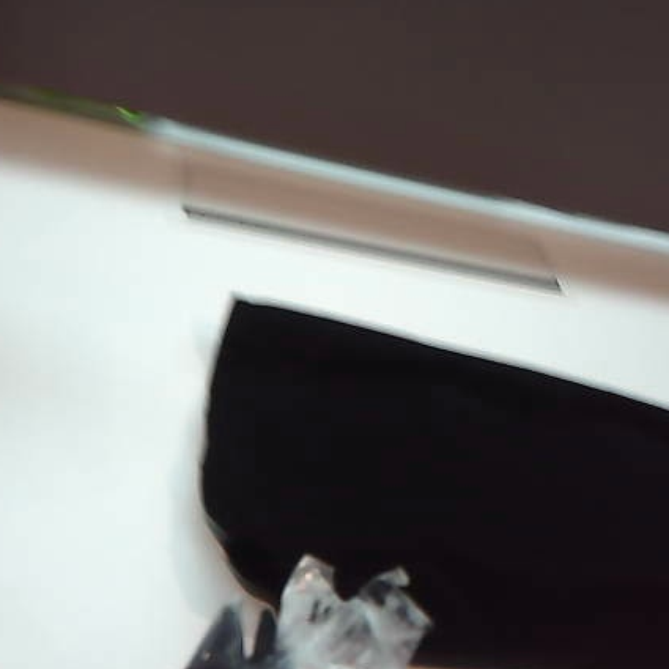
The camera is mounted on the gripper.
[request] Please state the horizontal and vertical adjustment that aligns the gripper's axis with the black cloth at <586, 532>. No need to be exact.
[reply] The gripper should go 0.17 m right and 0.23 m down.
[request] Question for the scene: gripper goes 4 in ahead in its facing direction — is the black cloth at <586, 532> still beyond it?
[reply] Yes.
